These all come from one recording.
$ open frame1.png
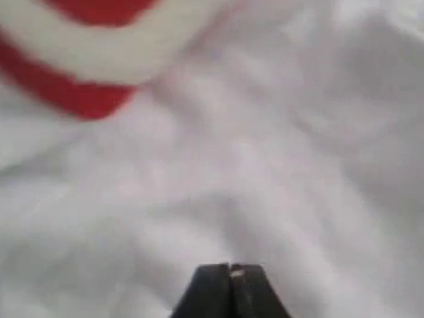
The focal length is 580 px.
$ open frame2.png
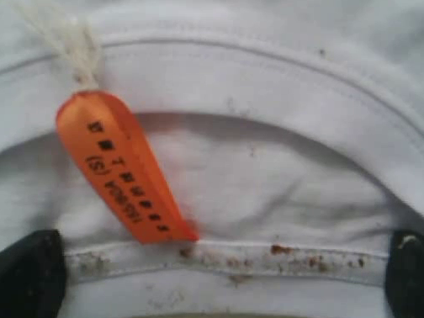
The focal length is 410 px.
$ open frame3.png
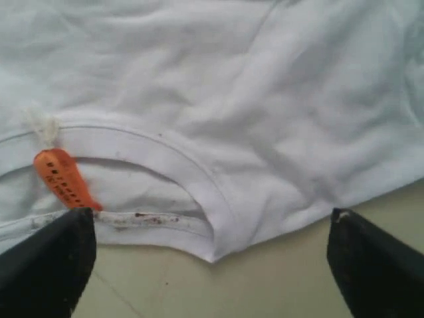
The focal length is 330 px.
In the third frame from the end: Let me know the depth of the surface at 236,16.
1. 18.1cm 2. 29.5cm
1
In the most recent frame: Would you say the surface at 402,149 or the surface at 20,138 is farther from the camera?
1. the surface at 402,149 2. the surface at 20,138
1
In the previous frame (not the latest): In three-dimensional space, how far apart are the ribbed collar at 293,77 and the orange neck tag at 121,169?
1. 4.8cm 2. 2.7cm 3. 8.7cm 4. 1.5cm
1
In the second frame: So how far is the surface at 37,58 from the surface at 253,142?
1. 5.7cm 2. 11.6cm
1
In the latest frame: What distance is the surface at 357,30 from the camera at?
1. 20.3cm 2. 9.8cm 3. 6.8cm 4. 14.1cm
1
